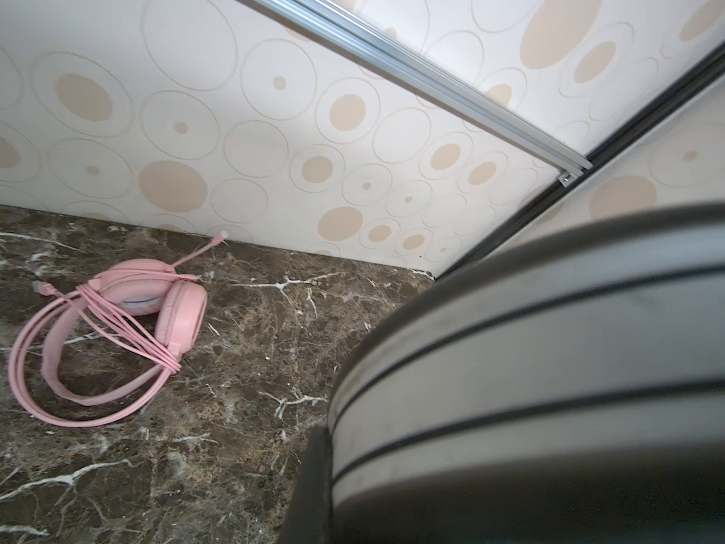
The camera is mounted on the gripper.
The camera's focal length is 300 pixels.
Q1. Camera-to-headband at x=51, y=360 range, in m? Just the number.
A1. 0.341

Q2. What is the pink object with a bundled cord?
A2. A pair of headphones

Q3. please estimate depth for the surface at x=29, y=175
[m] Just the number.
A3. 0.411

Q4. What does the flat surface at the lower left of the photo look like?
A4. It is a dark brown, marble-patterned surface with white veins.

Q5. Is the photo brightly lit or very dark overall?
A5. Fairly brightly lit

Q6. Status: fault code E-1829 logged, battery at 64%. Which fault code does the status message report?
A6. The status message reports fault code E-1829.

